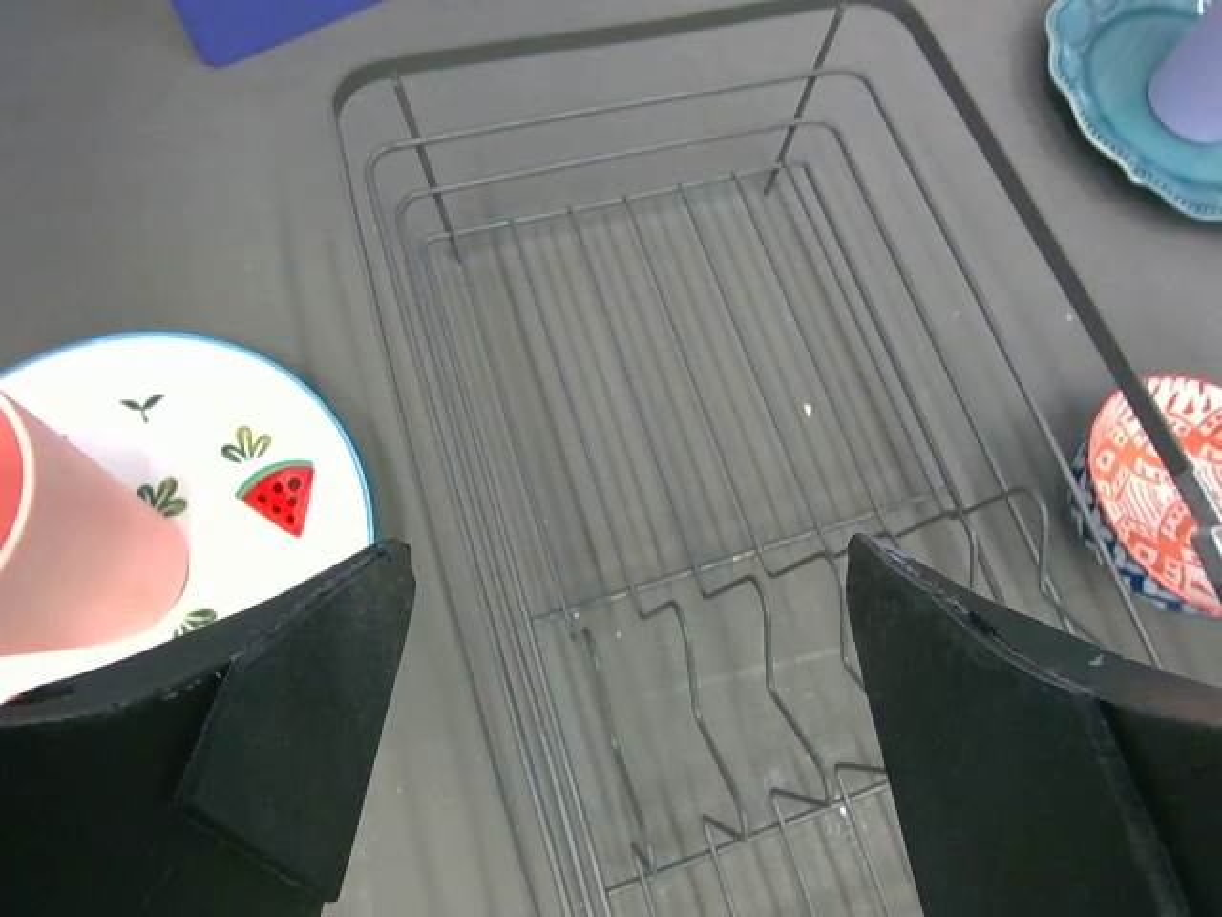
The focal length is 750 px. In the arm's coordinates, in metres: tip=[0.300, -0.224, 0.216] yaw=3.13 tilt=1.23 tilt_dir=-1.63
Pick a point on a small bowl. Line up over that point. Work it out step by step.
Small bowl: pixel (1159, 558)
Where the gripper would land: (574, 654)
Error right in the image ≈ 0.247 m
Error up in the image ≈ 0.036 m
Image right, in the arm's axes = (cos(yaw), sin(yaw)) = (cos(3.13), sin(3.13)) = (-1.000, 0.012)
Image up, in the arm's axes = (-sin(yaw), cos(yaw)) = (-0.012, -1.000)
Move = error right × image right + error up × image up = 0.247 × (-1.000, 0.012) + 0.036 × (-0.012, -1.000) = (-0.247, -0.033) m
New position = tip + move = (0.300, -0.224) + (-0.247, -0.033) = (0.053, -0.257) m
Length of the move = √((-0.247)² + (-0.033)²) = 0.249 m
Already lined up (within 0.02 m)? 0.249 ≥ 0.02, so no
